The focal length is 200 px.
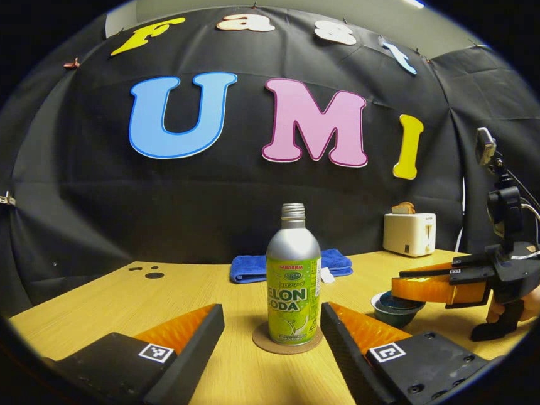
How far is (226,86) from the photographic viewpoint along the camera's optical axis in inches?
20.86

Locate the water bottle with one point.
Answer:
(292,279)

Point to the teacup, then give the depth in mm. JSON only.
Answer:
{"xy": [396, 306], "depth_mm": 194}

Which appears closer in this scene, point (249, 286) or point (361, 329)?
point (361, 329)

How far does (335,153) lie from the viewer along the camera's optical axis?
61.2 centimetres

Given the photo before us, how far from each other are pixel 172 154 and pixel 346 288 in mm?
595

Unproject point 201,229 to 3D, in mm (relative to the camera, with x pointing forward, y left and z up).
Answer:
(555, 200, -87)

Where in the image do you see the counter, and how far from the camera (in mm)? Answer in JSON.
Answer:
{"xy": [184, 286], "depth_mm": 392}

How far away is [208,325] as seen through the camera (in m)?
0.098

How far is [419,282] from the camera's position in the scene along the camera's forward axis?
176 mm

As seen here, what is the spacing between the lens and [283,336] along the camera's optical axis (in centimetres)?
19.0

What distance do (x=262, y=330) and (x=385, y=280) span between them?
0.339 metres

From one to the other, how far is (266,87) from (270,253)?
0.598 metres

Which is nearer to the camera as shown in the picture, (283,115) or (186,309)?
(186,309)

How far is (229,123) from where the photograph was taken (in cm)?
54.2

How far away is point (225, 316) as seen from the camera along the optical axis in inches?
10.70

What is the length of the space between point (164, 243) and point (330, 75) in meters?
0.889

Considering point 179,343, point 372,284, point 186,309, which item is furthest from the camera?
point 372,284

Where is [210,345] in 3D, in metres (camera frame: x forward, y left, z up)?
(0.090, 0.037, -0.100)

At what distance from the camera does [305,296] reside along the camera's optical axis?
0.629 ft

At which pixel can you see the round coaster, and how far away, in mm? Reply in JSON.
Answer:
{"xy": [286, 343], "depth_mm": 189}
